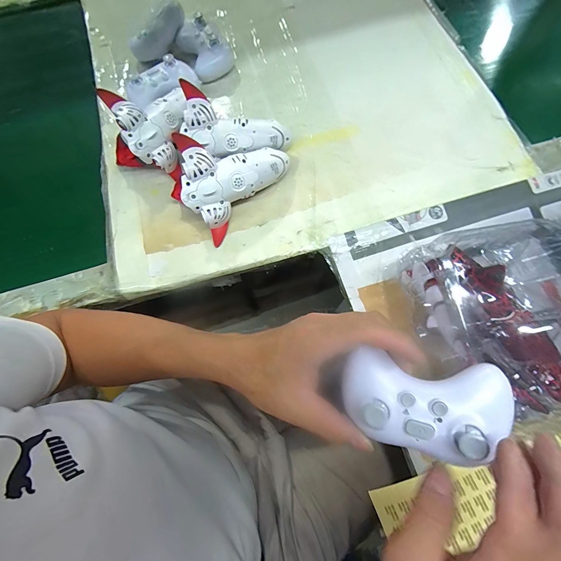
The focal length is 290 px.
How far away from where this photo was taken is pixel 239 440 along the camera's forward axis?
1.389 ft

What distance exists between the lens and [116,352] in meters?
0.300

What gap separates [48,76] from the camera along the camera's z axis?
0.545 metres

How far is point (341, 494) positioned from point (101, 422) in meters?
0.383

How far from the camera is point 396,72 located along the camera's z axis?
1.615 feet

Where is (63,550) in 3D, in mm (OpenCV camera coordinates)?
(-115, 143, 153)

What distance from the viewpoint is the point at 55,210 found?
704 millimetres

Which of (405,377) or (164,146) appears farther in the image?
(164,146)

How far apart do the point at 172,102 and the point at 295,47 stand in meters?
0.248

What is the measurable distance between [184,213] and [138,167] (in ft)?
0.357

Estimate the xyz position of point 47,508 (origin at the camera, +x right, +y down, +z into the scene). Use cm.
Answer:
(-12.9, 12.6, 16.0)

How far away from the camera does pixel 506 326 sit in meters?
0.297

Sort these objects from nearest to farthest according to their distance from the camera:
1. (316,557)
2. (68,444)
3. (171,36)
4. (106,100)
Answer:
(68,444)
(106,100)
(316,557)
(171,36)

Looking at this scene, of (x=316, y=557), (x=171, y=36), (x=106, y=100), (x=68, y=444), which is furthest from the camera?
(x=171, y=36)

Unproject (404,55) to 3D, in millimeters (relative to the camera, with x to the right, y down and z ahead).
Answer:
(216, -391, 503)

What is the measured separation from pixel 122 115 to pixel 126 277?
0.210 metres

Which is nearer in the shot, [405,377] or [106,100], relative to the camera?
[405,377]

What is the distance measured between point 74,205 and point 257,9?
0.585 m

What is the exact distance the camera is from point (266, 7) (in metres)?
0.523

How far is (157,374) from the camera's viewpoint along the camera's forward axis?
305mm

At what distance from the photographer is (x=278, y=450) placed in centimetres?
45.6

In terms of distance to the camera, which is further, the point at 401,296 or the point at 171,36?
the point at 171,36

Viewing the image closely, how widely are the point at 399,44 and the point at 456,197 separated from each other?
0.320 meters
